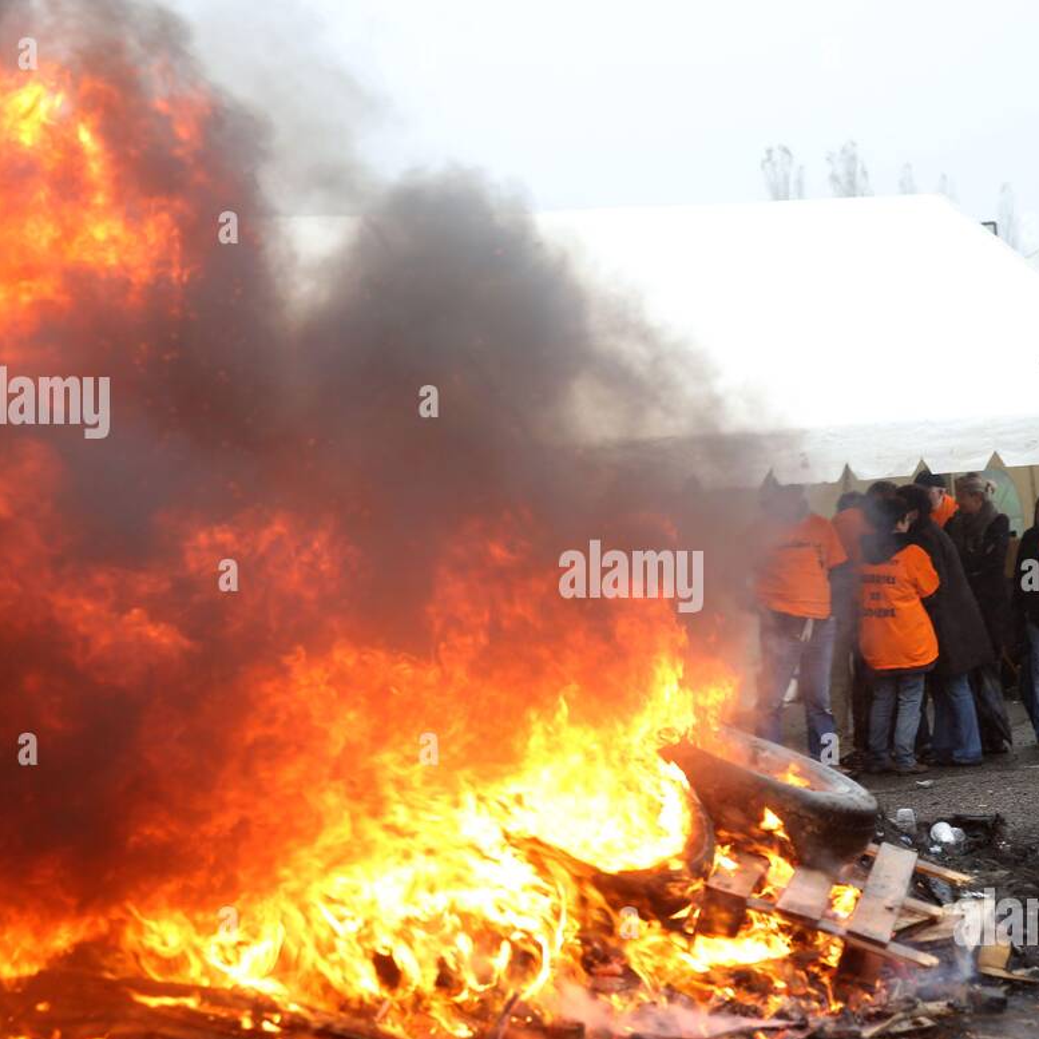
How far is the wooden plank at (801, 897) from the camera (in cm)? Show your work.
Edge pixels: (779, 893), (830, 906)
Real span ≈ 22.7 cm
Apparent span = √((830 − 779)² + (906 − 893)²) = 53 px
Focal length ≈ 1370 px
Distance = focal length × real span / apparent span = 1370 × 22.7 / 53 = 586.8 cm
